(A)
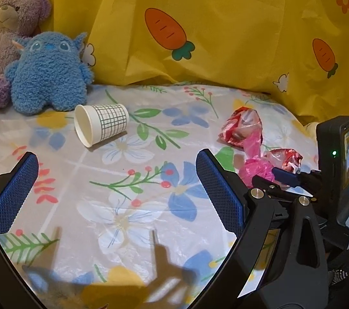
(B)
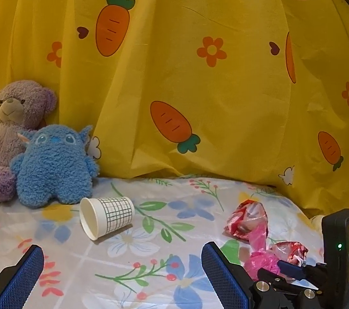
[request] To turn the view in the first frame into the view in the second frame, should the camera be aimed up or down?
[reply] up
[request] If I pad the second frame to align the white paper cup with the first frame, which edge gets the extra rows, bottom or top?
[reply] bottom
